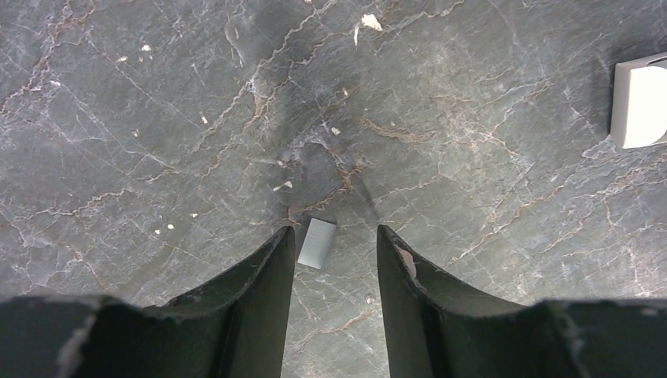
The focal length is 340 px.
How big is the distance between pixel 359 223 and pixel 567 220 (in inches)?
3.76

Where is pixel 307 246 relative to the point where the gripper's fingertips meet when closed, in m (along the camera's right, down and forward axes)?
(-0.013, 0.008, 0.013)

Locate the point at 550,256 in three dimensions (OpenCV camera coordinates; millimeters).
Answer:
(102, 32, 163)

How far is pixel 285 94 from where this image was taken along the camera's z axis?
0.134m

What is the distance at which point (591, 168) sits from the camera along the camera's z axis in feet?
0.474

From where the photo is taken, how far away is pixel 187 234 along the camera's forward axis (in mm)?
160

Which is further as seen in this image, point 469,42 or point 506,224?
point 506,224

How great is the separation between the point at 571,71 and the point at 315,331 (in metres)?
0.168

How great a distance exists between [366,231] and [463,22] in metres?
0.094

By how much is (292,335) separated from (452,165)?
0.404 ft

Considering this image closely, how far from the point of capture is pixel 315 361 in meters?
0.194

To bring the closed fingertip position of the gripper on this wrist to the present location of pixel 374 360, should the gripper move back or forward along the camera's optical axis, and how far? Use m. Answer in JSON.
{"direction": "forward", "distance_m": 0.044}

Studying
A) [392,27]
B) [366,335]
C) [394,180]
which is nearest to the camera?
[392,27]

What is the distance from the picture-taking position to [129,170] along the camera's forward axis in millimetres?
147

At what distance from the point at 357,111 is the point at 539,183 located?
0.283ft

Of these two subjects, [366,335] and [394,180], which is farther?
[366,335]

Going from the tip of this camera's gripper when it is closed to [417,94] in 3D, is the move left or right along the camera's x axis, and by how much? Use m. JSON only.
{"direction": "right", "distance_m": 0.033}

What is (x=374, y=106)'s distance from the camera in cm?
13.5

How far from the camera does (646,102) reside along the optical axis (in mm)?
117

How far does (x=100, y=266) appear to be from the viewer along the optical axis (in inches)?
6.64

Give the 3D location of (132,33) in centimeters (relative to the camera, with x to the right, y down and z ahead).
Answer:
(-7.7, -5.8, 12.5)

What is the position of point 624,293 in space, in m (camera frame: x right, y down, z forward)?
(0.146, 0.053, 0.172)

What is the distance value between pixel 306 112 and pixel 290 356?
13.8 cm

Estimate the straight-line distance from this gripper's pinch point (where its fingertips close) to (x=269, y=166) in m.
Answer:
0.040

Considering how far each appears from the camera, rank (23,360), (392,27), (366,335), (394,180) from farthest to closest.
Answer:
(366,335)
(394,180)
(392,27)
(23,360)

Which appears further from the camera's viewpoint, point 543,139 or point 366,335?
point 366,335

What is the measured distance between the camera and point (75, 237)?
16.2 cm
